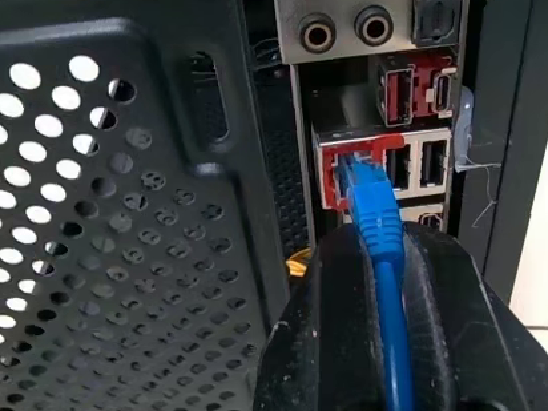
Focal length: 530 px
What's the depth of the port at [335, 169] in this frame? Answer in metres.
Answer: Seen from the camera, the port at [335, 169] lies at a depth of 0.126 metres.
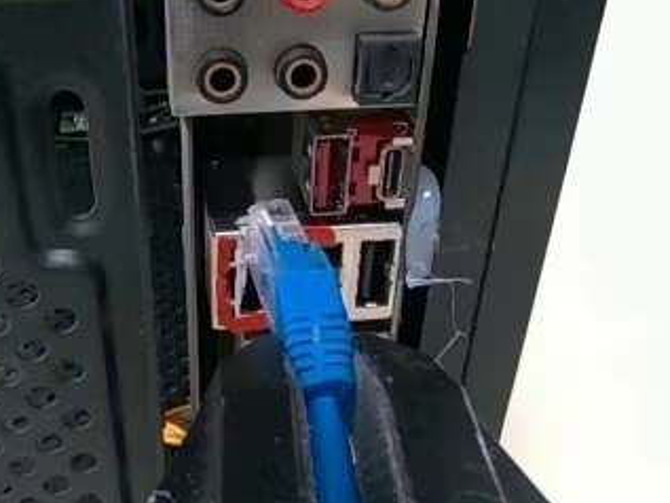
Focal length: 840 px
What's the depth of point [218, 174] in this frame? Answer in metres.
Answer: Seen from the camera, point [218, 174] lies at a depth of 0.137 metres.
